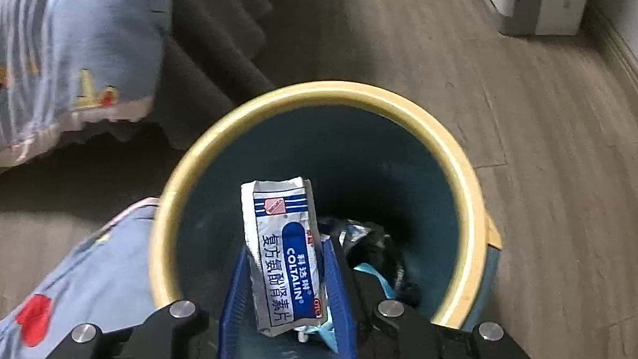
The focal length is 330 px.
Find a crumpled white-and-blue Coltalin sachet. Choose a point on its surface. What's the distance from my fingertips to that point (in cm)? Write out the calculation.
Where the fingertips would meet: pixel (289, 260), depth ≈ 12.9 cm
Crumpled white-and-blue Coltalin sachet: pixel (284, 251), depth ≈ 11.5 cm
Ahead = object depth − fingertip depth = 11.5 − 12.9 = -1.4 cm
Right of the fingertips ≈ -0.2 cm
Down from the fingertips ≈ -0.7 cm
Total distance = √(ahead² + right² + down²) = √((-1.4)² + (-0.2)² + (-0.7)²) = 1.6 cm
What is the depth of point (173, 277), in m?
0.247
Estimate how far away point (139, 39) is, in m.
0.253
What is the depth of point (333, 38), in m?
0.702
